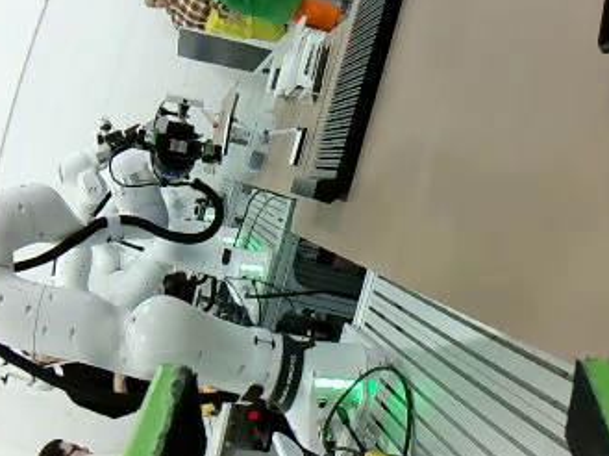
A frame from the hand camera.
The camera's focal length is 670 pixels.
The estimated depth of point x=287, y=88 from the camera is 258 centimetres.
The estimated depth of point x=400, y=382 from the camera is 95 centimetres.
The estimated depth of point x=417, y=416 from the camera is 88 centimetres.
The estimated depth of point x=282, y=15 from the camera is 424 centimetres.
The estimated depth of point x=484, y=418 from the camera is 72 centimetres.
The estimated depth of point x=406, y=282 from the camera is 66 centimetres.
